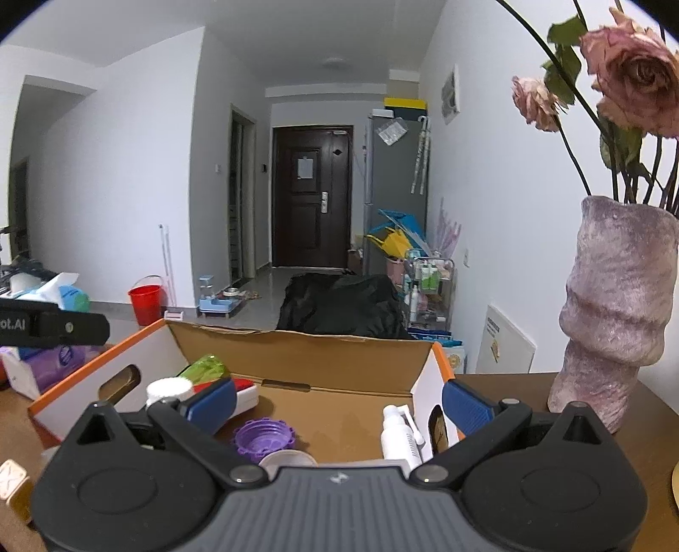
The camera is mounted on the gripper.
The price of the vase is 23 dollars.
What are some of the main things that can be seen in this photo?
There is an open cardboard box, a white bottle, a purple round item, a vase of flowers, a red bucket and a dark door.

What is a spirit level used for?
It is used to check whether a surface is level or upright.

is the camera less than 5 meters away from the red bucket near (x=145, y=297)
Yes

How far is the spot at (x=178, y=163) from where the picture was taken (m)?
Around 2.16 meters

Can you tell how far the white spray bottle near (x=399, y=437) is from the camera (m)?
Around 0.23 meters

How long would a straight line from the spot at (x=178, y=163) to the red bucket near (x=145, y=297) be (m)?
Around 1.15 meters

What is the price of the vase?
23 dollars

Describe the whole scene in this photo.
A black gripper with blue pads reaches toward an open box of assorted items on a wooden surface. Behind it is a white-walled room leading to a dark door, with household items along the sides. A textured vase of pink flowers stands on the right.

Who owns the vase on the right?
The photo can't tell.

